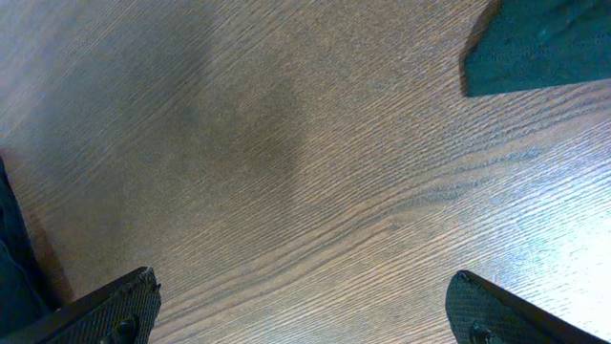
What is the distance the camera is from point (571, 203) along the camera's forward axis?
182 millimetres

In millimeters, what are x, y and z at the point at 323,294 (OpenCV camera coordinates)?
(15, 93, 232)

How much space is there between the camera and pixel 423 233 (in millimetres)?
209

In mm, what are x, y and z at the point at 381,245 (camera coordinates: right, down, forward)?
(55, 52, 217)

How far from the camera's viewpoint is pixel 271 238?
24.4 centimetres

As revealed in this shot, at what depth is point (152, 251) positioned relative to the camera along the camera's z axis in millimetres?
282

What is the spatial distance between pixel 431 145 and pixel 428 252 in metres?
0.072

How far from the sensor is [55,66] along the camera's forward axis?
0.315 m

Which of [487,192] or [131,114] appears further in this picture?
[131,114]

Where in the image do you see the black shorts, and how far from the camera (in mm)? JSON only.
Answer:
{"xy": [544, 43], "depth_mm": 182}

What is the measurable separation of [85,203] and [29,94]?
0.455 feet

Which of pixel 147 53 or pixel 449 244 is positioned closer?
pixel 449 244

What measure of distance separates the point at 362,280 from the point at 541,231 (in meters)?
0.117

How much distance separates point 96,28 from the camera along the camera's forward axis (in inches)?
11.62

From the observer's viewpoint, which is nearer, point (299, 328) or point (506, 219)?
point (506, 219)

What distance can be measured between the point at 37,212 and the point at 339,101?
34.4 cm

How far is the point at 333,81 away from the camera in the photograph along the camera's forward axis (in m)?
0.225

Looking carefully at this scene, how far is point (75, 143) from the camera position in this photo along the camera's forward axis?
30.9cm
